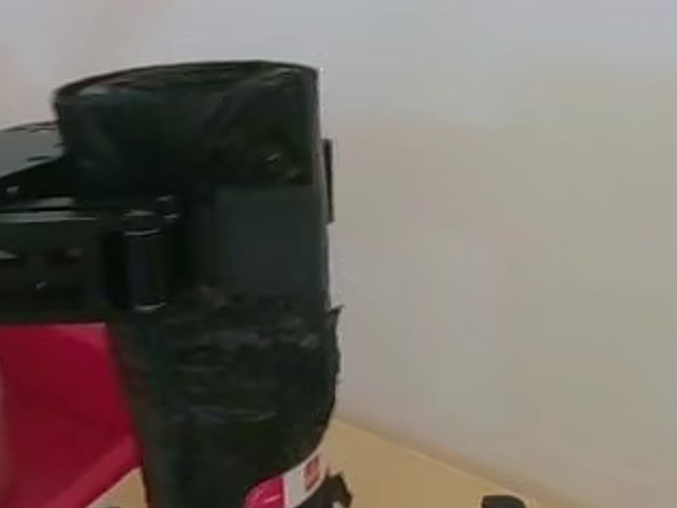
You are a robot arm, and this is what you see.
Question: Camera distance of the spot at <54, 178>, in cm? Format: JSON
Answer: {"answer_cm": 15.3}

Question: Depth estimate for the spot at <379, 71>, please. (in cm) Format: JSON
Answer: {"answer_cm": 32.6}

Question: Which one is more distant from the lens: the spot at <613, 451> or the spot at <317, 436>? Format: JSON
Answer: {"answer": "spot at <613, 451>"}

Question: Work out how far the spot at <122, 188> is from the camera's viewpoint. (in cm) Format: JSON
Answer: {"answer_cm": 14.2}

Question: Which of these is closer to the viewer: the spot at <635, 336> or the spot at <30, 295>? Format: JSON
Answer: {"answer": "spot at <30, 295>"}

